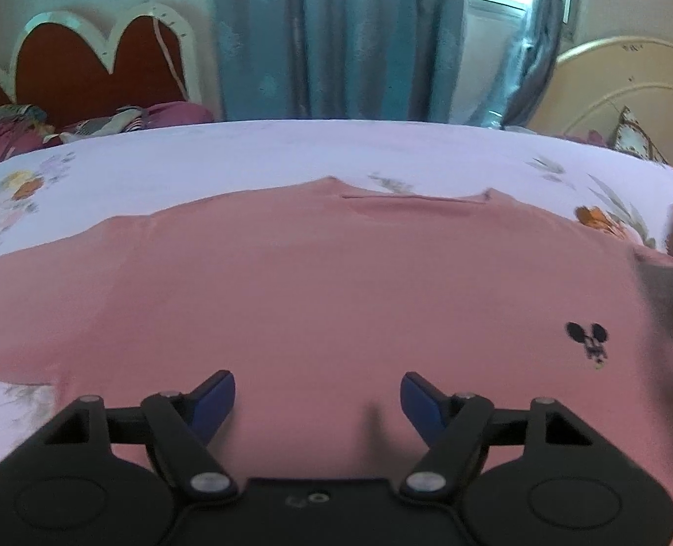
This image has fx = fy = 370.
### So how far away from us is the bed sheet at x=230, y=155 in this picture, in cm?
approximately 38.5 centimetres

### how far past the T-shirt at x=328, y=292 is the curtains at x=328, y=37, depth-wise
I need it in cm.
approximately 84.9 centimetres

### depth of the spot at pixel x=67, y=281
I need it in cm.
approximately 23.6 centimetres

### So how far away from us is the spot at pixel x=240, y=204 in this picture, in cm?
approximately 30.1 centimetres

